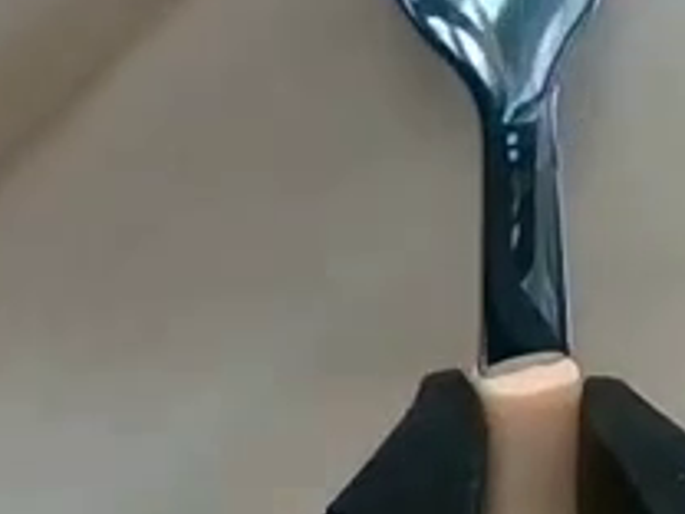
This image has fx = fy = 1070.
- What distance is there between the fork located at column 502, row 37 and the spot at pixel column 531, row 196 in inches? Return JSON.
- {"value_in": 0.6}
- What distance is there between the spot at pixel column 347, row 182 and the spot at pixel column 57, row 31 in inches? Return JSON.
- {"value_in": 1.2}
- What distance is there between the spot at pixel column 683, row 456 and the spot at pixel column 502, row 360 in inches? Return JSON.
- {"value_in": 1.0}
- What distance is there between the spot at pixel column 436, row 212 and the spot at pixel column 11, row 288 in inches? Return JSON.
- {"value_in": 1.7}
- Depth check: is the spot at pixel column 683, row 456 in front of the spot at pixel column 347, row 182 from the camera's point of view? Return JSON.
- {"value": true}
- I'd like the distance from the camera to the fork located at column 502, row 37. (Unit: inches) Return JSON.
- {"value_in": 4.0}
